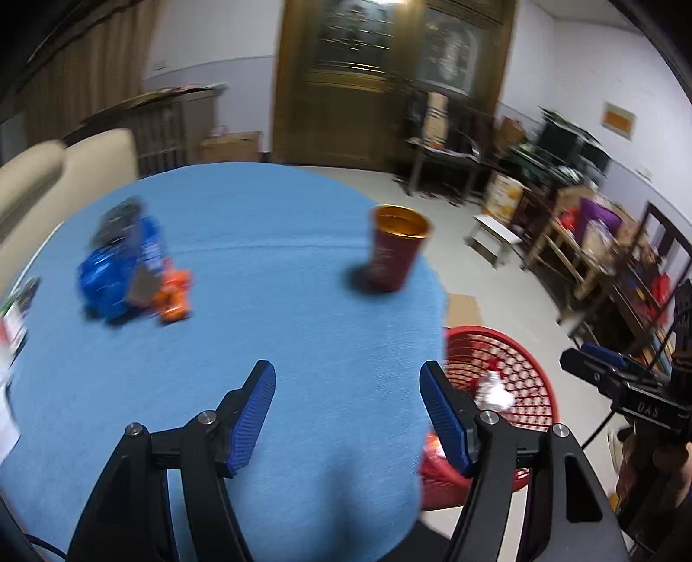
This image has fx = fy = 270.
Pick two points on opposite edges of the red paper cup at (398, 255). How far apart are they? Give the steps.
Actual span ≈ 10.1 cm
Opposite edges: (395, 290), (403, 207)
Apparent span = √((403 - 395)² + (290 - 207)²) = 83 px
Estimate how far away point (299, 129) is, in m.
2.113
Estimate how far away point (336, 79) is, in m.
1.789
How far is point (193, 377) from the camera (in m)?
0.207
